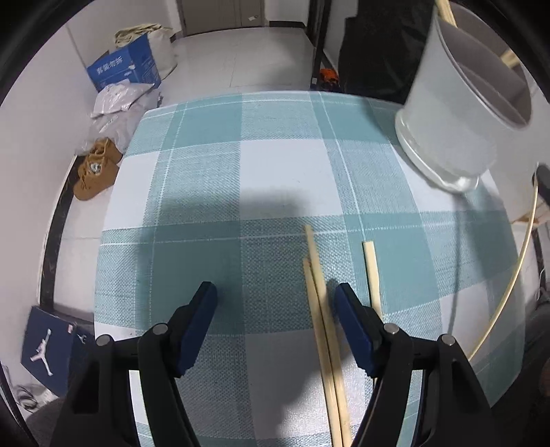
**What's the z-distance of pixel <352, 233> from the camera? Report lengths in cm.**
13.8 centimeters.

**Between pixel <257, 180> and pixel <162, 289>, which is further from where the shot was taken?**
Pixel <257, 180>.

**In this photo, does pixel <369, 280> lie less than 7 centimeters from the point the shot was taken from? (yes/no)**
No.

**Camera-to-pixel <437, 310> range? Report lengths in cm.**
11.7 centimeters.

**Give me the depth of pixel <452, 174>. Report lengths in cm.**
13.7 centimeters.

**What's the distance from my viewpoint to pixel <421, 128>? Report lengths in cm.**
13.2 centimeters.

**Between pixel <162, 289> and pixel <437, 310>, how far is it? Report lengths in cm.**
19.6 centimeters.

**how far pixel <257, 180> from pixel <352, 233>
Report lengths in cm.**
7.8 centimeters.

